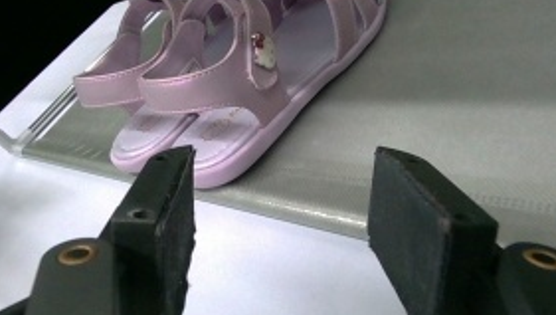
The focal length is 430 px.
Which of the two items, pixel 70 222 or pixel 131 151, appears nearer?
pixel 131 151

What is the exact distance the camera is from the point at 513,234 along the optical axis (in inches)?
5.50

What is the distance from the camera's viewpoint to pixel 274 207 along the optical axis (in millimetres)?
187

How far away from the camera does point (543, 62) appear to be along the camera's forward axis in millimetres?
180

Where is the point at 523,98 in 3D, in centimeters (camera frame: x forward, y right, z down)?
(17.3, 9.4, -2.3)

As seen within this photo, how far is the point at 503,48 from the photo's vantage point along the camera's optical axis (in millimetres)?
195

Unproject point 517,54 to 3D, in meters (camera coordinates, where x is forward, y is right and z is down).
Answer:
(0.189, 0.100, -0.044)

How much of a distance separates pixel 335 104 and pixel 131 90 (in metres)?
0.106

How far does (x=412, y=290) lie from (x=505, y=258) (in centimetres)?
2.1

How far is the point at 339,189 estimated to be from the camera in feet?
0.593

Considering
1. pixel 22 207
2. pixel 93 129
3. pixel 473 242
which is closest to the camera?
pixel 473 242

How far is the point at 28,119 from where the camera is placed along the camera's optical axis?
1.448 feet

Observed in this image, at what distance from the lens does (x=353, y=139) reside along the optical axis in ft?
0.654

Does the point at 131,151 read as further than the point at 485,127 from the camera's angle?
Yes

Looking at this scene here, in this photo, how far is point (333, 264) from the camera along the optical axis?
0.163 metres

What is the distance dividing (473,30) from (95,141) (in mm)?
266

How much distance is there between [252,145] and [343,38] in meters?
0.077

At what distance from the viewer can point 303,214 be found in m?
0.177

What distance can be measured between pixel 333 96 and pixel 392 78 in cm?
3.1

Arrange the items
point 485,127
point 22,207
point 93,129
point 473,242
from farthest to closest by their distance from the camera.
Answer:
point 93,129, point 22,207, point 485,127, point 473,242

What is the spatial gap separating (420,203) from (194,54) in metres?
0.181

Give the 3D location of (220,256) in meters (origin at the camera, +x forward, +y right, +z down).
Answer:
(0.191, -0.026, 0.044)

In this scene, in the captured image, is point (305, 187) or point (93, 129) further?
point (93, 129)
